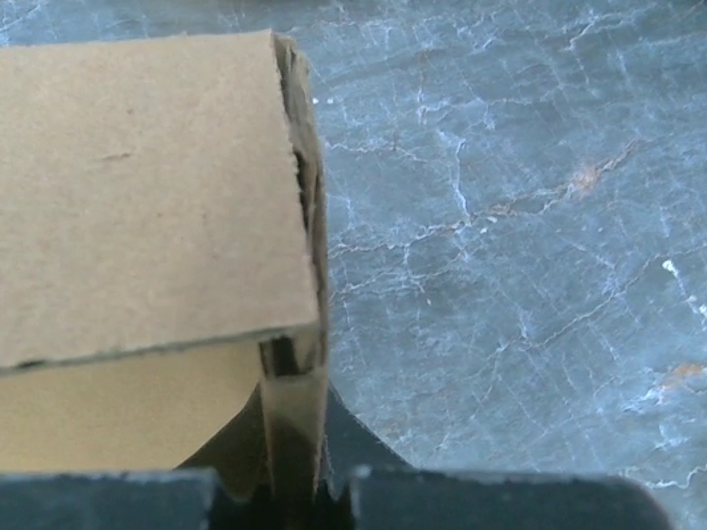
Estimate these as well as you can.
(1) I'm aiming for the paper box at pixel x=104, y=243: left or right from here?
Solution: Left for the paper box at pixel x=104, y=243.
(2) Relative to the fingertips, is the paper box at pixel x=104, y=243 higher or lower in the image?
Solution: In the image, the paper box at pixel x=104, y=243 appears higher than the fingertips.
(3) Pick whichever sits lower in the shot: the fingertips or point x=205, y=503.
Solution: In the shot, point x=205, y=503 appears lower than the fingertips.
